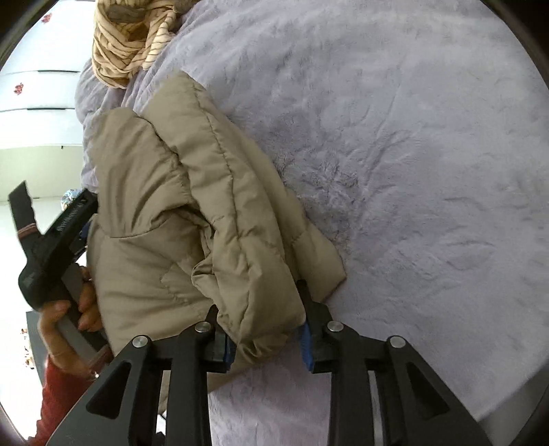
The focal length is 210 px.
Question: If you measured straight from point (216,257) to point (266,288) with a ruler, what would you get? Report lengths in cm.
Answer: 2.5 cm

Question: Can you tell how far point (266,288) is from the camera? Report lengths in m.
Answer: 0.084 m

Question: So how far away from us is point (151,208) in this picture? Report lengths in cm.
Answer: 11.1 cm

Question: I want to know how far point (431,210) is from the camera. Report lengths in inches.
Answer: 3.3 in

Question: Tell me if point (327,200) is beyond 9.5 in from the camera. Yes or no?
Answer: no

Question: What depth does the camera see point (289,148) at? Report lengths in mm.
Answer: 131 mm

